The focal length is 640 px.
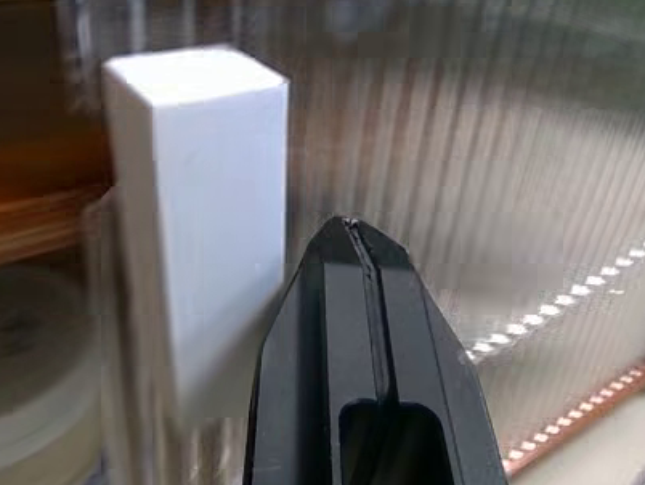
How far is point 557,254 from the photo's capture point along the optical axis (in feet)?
0.664

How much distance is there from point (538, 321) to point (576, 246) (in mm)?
30

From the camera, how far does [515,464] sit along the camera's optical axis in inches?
10.19

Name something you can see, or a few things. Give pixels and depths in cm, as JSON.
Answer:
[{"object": "white door handle", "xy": [194, 203], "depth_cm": 7.8}]

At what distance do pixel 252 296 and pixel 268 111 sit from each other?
0.086ft

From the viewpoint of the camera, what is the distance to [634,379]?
295 mm

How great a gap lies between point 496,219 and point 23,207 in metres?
0.117

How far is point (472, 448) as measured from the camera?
6.9 centimetres

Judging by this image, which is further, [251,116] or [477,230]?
[477,230]

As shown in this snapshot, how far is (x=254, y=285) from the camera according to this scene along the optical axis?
0.290ft

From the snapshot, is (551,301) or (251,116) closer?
(251,116)

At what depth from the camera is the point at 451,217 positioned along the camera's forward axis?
6.29 inches

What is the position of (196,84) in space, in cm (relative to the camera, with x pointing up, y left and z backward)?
(1.9, 1.5, -7.5)

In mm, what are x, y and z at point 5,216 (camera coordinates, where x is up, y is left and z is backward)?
(5, 57, -112)

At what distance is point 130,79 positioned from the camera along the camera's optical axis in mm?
74

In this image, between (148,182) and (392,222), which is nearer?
(148,182)

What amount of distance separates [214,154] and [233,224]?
0.010m

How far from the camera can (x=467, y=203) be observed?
161mm
